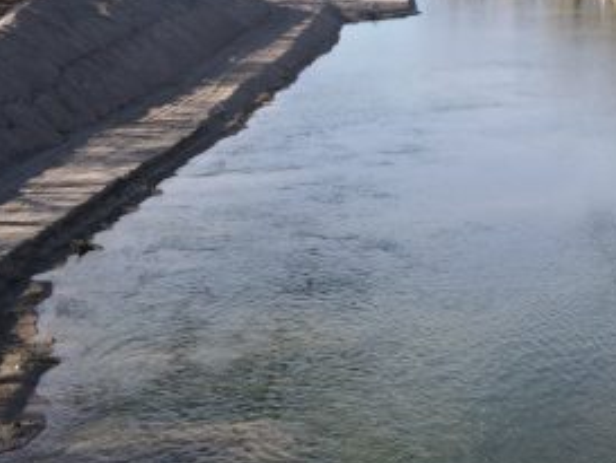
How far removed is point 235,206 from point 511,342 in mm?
11717

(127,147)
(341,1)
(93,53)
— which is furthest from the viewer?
(341,1)

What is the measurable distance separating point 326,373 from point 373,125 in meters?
21.1

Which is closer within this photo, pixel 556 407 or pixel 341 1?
pixel 556 407

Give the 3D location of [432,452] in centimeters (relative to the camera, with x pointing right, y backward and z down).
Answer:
(230, -1981, 404)

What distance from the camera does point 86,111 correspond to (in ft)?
132

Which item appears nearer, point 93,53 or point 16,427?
point 16,427

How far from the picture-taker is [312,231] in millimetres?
30601

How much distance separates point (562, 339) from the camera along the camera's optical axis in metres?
23.9

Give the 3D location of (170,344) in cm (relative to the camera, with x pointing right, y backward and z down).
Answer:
(-301, -2412, 246)

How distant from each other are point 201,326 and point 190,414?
156 inches

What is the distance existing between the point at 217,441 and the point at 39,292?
8.38 meters

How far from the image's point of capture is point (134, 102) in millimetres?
43434

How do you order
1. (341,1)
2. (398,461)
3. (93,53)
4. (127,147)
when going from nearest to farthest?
(398,461) → (127,147) → (93,53) → (341,1)

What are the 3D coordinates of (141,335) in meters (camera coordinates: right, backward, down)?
(-3.73, -24.62, 2.30)

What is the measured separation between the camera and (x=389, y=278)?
27.3 metres

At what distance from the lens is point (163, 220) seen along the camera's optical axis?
105ft

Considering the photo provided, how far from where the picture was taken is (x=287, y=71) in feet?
171

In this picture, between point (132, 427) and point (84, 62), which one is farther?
point (84, 62)

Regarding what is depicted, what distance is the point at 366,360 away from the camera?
23175 mm

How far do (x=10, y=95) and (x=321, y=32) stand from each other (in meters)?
27.5

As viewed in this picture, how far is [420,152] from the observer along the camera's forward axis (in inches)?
1508

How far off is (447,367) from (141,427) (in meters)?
6.49
